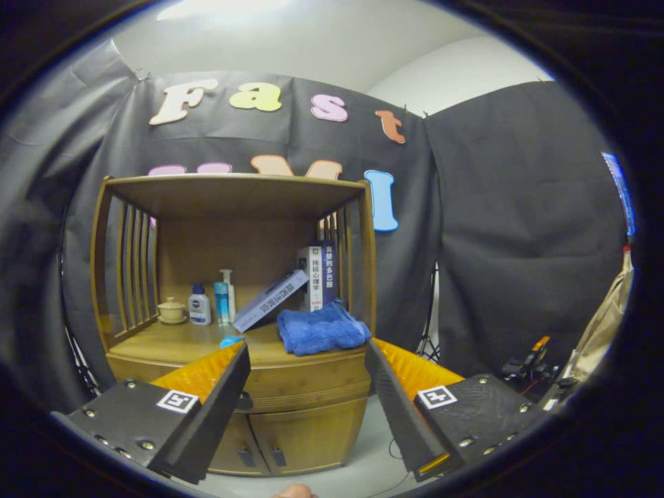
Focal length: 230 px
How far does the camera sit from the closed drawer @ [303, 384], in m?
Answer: 0.350 m
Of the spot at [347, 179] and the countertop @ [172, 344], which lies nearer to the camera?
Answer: the countertop @ [172, 344]
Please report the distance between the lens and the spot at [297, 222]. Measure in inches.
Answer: 30.2 in
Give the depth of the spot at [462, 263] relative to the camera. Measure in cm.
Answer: 97.5 cm
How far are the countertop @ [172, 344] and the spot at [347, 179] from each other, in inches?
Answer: 34.1 in
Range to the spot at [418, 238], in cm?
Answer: 99.5 cm
